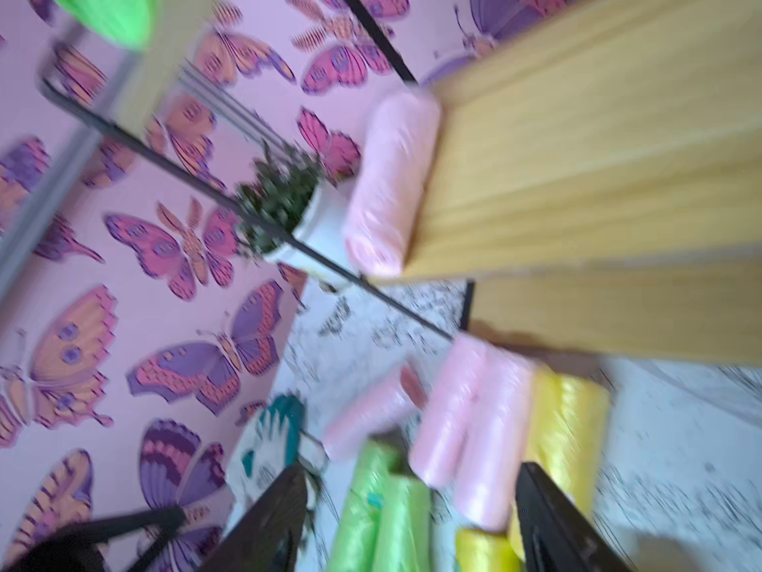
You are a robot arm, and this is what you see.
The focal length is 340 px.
Question: To make the yellow roll at (x=572, y=403)'s bounding box enclose the green roll at (x=403, y=567) as well, do you extend it on the left or right side?
Answer: left

Question: Suppose someone mistakenly exchanged the positions of the yellow roll at (x=572, y=403) and the pink roll at (x=436, y=449). Would the yellow roll at (x=572, y=403) end up on the left or right of the pink roll at (x=436, y=449) from this camera's view?
Answer: left

